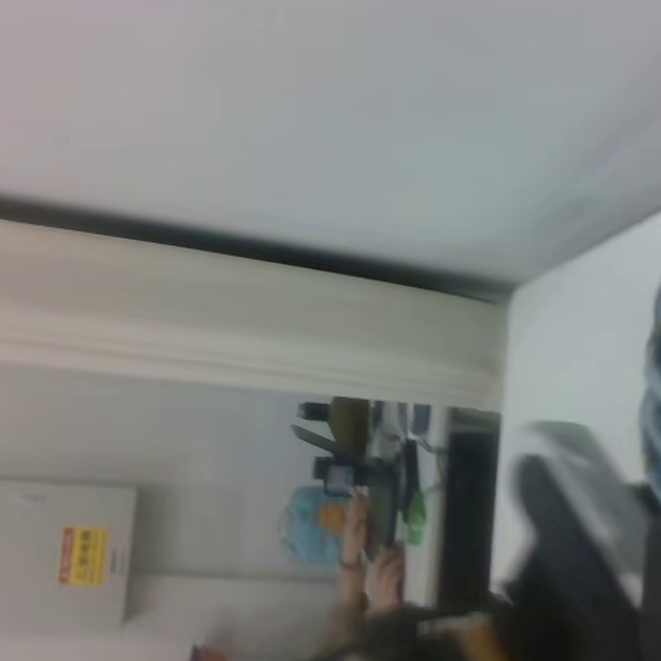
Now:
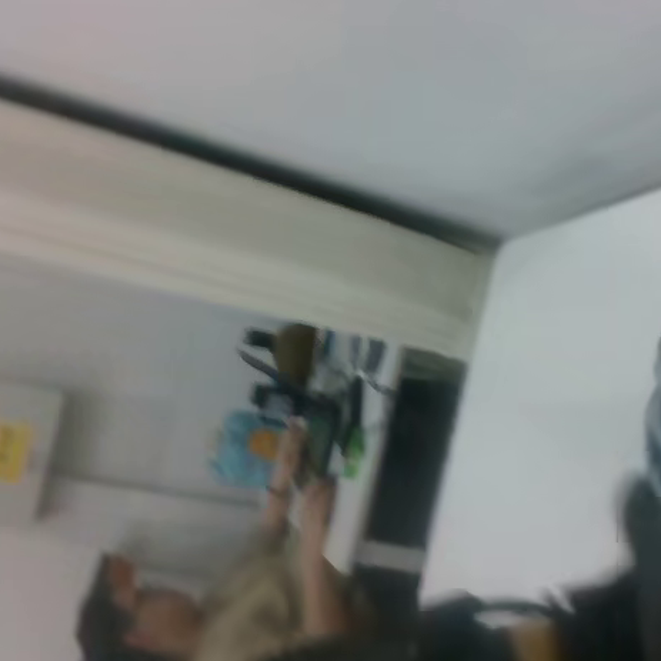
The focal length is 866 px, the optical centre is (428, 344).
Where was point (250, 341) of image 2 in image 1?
[305, 415]
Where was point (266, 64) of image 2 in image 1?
[246, 155]
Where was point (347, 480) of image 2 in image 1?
[413, 547]
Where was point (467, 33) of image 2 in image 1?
[422, 96]
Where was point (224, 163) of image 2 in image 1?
[235, 252]
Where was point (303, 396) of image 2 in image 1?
[361, 465]
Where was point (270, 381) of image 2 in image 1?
[328, 454]
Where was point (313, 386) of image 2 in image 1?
[371, 453]
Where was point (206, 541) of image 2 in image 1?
[290, 623]
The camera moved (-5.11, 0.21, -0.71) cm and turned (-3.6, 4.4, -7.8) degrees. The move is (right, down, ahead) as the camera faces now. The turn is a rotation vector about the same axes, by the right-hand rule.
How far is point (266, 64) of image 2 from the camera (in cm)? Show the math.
In image 1: (246, 155)
Lens distortion: small
With the camera's turn undone = (246, 155) rotated by (3.6, -4.4, 7.8) degrees = (204, 65)
Shift in x = 204 − 266 = -62 px
Pixels from centre = 204 − 428 = -224 px
Depth = (focal length × move right − pixels from centre × move ahead) ÷ shift = (866 × (-5.11) − (-224) × (-0.71)) ÷ (-62) = (-4425.26 − 159.04) ÷ (-62) = -4584.3 ÷ (-62) = 73.9 cm
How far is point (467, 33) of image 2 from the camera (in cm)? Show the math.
In image 1: (422, 96)
Lens distortion: small
With the camera's turn undone = (422, 96) rotated by (3.6, -4.4, 7.8) degrees = (393, 32)
Shift in x = 393 − 467 = -74 px
Pixels from centre = 393 − 428 = -35 px
Depth = (focal length × move right − pixels from centre × move ahead) ÷ shift = (866 × (-5.11) − (-35) × (-0.71)) ÷ (-74) = (-4425.26 − 24.85) ÷ (-74) = -4450.11 ÷ (-74) = 60.1 cm
